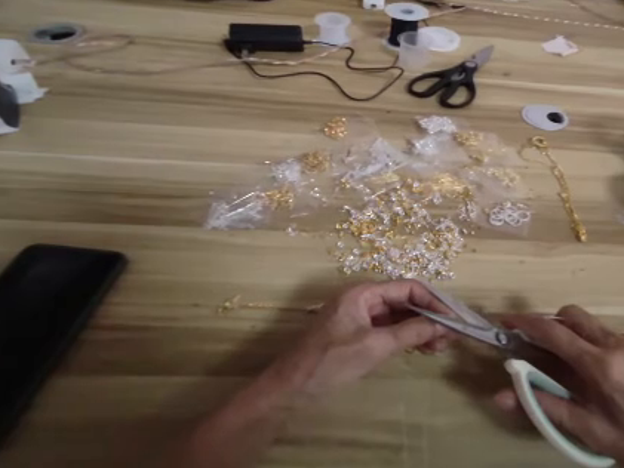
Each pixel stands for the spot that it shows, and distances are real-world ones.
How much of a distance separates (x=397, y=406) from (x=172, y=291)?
19.7 cm

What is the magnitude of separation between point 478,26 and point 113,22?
1.698 ft

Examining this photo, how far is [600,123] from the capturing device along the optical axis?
48.4cm

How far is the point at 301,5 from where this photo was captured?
640mm

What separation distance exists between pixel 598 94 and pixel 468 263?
1.219 ft

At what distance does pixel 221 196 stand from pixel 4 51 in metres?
0.364

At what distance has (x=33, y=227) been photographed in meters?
0.460

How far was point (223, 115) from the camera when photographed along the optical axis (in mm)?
517

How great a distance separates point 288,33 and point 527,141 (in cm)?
35.1

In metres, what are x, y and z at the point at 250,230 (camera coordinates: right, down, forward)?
(-0.050, -0.007, 0.438)

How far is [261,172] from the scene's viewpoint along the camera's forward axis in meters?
0.470

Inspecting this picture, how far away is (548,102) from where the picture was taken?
0.502m

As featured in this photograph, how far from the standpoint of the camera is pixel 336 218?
0.435 meters

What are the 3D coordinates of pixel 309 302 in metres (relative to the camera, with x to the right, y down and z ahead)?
(0.002, 0.066, 0.399)

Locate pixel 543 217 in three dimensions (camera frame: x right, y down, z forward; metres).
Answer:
(0.219, -0.015, 0.415)

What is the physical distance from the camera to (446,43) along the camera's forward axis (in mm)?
567

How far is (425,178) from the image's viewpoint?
44.3 centimetres
